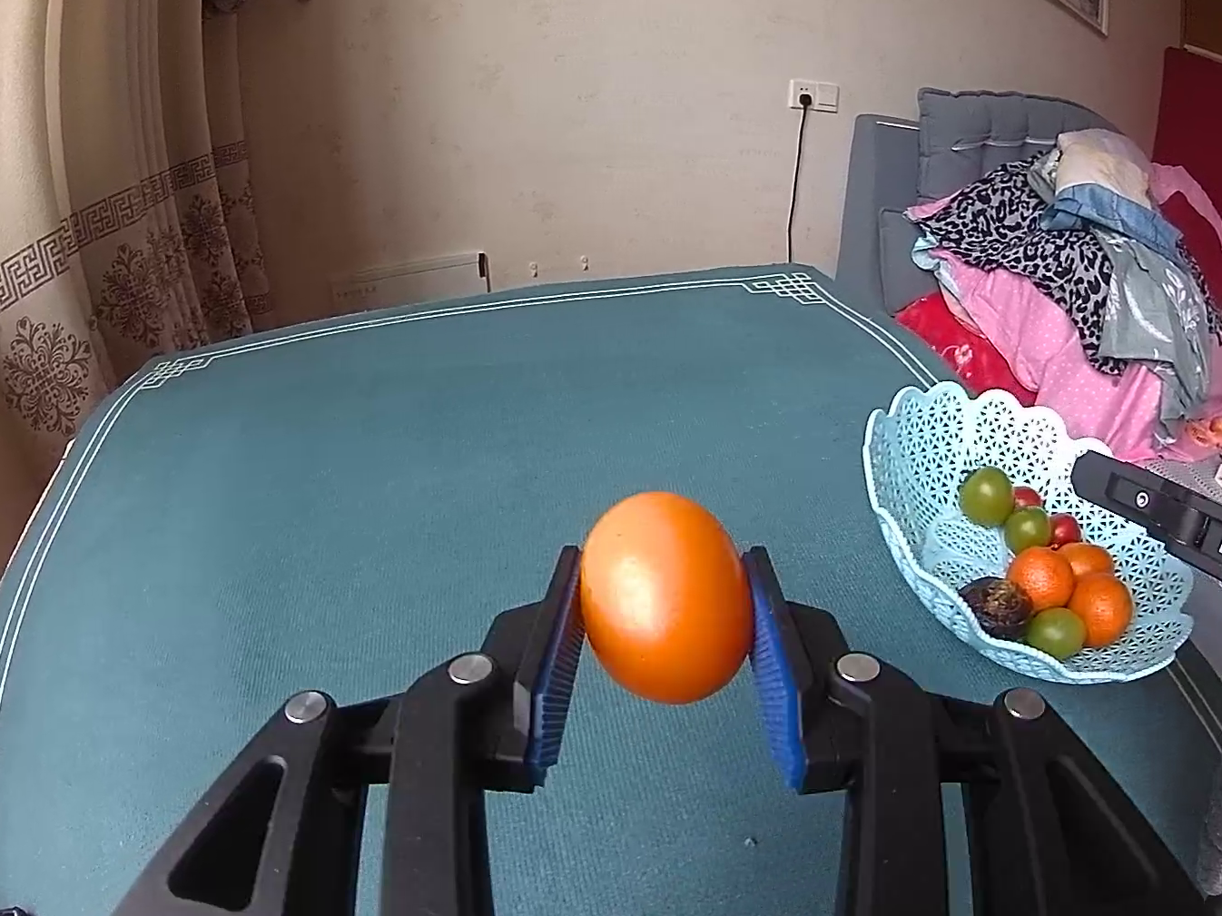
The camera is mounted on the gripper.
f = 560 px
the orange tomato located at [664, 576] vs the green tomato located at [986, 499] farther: the green tomato
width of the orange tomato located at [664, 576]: 3.3 cm
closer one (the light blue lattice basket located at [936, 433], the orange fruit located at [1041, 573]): the orange fruit
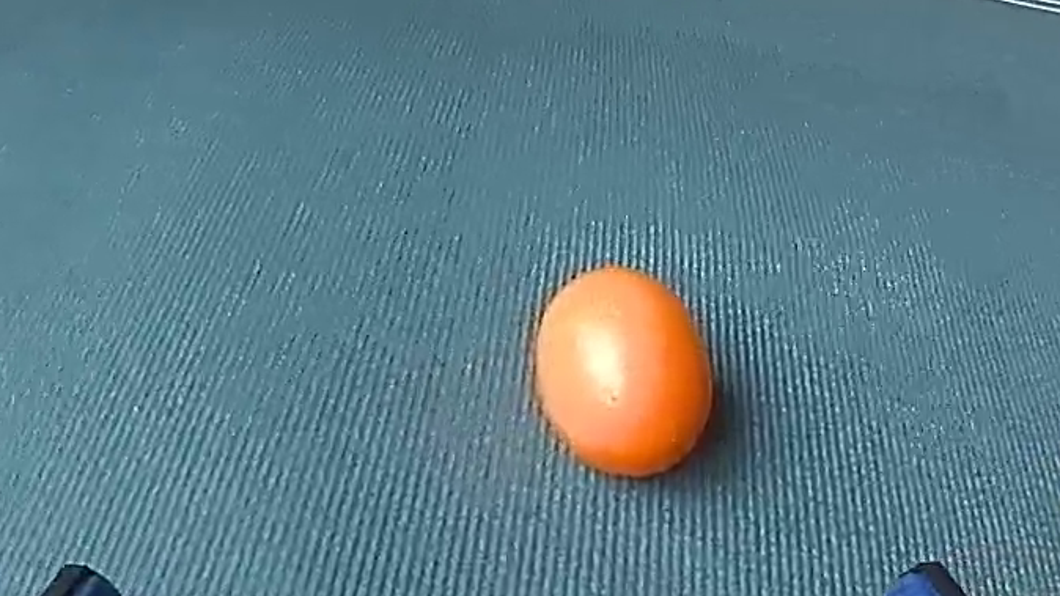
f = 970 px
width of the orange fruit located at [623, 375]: 3.4 cm
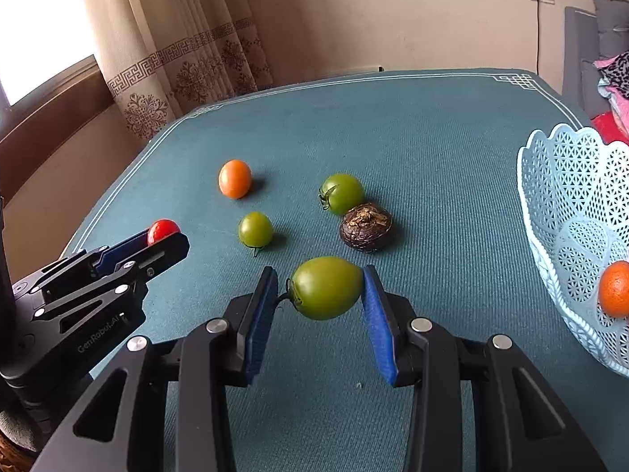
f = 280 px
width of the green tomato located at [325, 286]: 2.8 cm
